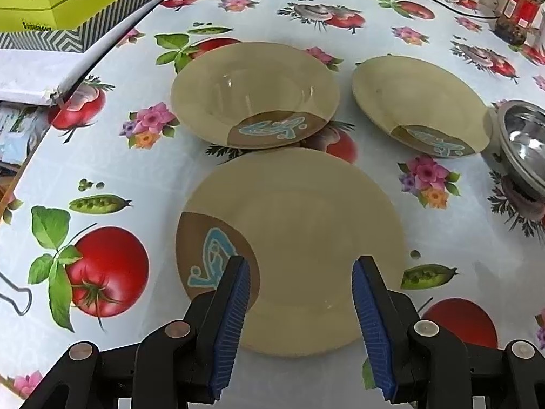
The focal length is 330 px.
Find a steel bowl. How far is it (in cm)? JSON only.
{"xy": [544, 159], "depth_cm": 29.3}
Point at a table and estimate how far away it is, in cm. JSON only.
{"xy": [473, 262], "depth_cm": 22.3}
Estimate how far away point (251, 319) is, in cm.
18.2
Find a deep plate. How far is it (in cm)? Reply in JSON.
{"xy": [255, 92], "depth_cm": 29.4}
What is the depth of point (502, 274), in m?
0.219
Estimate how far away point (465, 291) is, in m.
0.209
